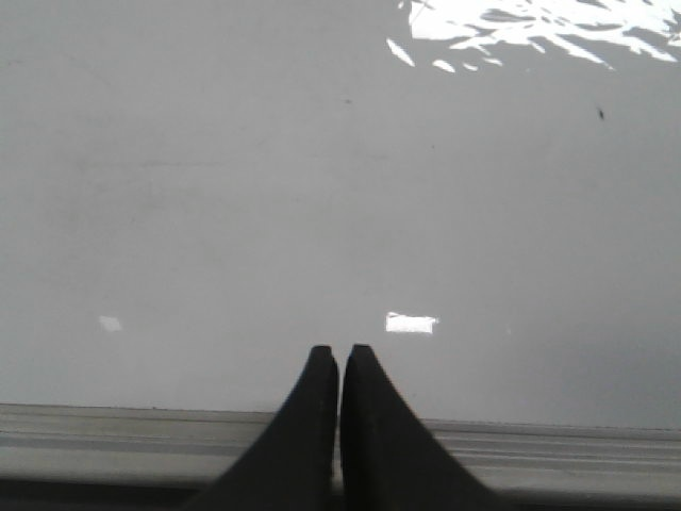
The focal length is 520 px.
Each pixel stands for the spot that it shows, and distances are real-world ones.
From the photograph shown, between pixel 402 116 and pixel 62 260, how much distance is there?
111 mm

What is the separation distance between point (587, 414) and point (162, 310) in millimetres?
125

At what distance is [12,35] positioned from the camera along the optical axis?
0.164 meters

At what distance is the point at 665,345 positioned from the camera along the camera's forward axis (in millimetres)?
151

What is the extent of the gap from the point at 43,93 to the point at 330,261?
0.102 m

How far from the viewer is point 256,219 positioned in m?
0.158

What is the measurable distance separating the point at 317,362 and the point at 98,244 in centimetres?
9.0

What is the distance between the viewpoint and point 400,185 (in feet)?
0.526

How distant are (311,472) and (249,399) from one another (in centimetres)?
8.3

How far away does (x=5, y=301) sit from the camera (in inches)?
5.97

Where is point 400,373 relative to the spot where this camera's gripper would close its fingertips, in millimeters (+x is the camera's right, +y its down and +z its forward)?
(17, 7, 34)

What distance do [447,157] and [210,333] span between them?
8.9 cm

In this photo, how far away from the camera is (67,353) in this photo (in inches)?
5.88

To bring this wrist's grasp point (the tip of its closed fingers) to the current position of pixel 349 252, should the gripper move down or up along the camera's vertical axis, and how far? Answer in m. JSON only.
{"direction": "up", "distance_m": 0.027}

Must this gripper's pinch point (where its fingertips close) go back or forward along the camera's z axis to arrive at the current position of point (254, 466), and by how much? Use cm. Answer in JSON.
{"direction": "back", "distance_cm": 4.7}

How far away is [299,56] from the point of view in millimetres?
163

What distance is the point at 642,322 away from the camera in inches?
5.98

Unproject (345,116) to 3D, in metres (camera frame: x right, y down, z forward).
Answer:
(0.001, -0.036, 0.162)

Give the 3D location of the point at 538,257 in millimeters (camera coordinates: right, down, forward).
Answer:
(59, 7, 156)

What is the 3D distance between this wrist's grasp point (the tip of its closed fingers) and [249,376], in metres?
0.041

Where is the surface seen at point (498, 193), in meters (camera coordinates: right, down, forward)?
(0.048, -0.012, 0.160)

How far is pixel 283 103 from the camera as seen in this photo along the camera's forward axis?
16.2 cm
